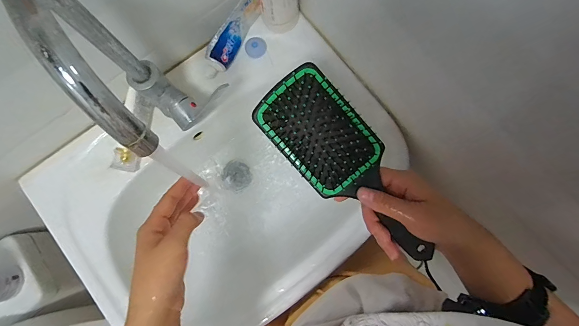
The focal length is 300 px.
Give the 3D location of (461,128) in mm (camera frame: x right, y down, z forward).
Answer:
(219, -44, 382)

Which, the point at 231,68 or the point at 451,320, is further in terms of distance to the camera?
the point at 231,68

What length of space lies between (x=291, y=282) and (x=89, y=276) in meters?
0.321

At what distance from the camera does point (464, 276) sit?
31.1cm

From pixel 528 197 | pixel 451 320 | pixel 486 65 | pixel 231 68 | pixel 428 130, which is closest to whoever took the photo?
pixel 451 320

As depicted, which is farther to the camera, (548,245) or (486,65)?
(548,245)

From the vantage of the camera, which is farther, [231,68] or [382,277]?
[231,68]

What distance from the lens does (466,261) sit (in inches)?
11.52

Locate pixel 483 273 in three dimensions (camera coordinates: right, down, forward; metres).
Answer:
(0.187, 0.106, 0.289)

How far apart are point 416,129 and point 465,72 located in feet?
0.480

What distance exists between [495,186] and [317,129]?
0.284 m

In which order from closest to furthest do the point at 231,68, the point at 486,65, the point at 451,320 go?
the point at 451,320
the point at 486,65
the point at 231,68

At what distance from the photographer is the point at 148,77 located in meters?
0.408

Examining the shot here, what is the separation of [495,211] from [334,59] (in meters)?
0.344

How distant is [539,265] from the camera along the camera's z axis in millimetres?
422

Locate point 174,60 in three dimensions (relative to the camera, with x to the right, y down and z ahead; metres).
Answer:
(-0.188, -0.169, 0.492)

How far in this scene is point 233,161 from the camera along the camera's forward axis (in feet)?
2.020

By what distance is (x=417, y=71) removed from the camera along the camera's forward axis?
38.3 cm

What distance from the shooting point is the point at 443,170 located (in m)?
0.470

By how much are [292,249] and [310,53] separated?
0.360 m

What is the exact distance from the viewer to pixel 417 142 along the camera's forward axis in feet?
1.579

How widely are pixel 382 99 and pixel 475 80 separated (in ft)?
0.593

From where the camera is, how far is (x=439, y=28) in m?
0.315
